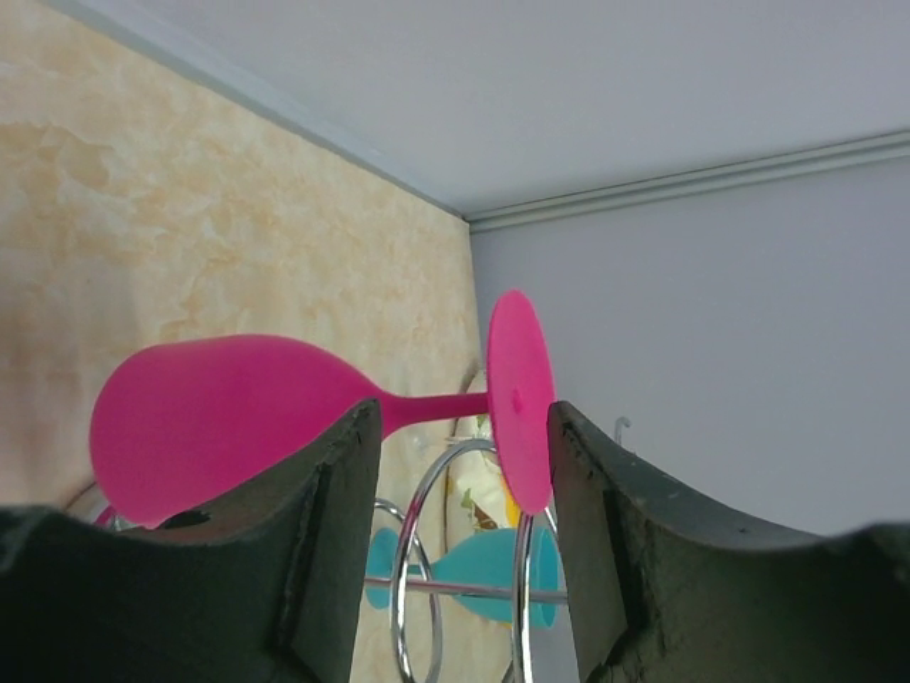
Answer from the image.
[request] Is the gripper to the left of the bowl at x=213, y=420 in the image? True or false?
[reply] False.
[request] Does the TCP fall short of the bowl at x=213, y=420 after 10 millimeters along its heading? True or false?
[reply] True.
